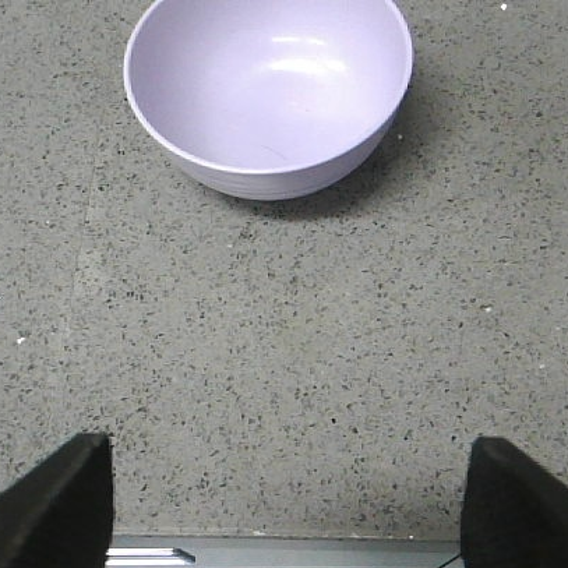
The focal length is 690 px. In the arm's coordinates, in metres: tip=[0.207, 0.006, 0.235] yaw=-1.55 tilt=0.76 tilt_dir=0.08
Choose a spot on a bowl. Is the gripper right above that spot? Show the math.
Bowl: pixel (268, 96)
Where the gripper would land: (306, 548)
Offset right in the image ≈ -0.020 m
Offset up in the image ≈ 0.226 m
Image right, in the arm's axes = (cos(yaw), sin(yaw)) = (cos(-1.55), sin(-1.55)) = (0.021, -1.000)
Image up, in the arm's axes = (-sin(yaw), cos(yaw)) = (1.000, 0.021)
Move = offset right * image right + offset up * image up = -0.020 * (0.021, -1.000) + 0.226 * (1.000, 0.021) = (0.226, 0.025) m
New position = tip + move = (0.207, 0.006) + (0.226, 0.025) = (0.433, 0.031) m
Length of the move = sqrt(0.226^2 + 0.025^2) = 0.227 m
Lined up (within 0.02 m)? 0.227 >= 0.02, so no
